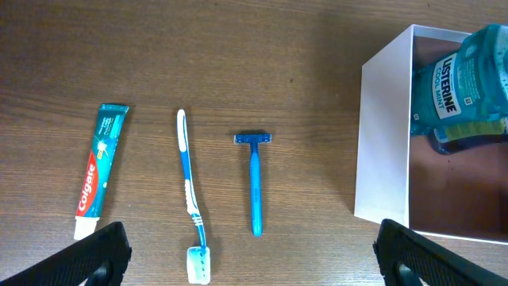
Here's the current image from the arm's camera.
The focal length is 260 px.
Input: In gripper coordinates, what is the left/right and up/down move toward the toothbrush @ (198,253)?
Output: left 2.3 inches and down 5.9 inches
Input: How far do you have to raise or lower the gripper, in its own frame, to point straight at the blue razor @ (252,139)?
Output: down 2.1 inches
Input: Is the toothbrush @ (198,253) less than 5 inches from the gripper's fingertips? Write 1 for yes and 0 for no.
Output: 0
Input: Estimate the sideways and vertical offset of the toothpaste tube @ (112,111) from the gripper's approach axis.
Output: left 6.2 inches and down 0.9 inches
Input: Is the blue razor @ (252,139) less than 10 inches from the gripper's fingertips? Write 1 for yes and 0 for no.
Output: 1
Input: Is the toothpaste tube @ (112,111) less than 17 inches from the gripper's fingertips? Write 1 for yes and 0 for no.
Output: 1
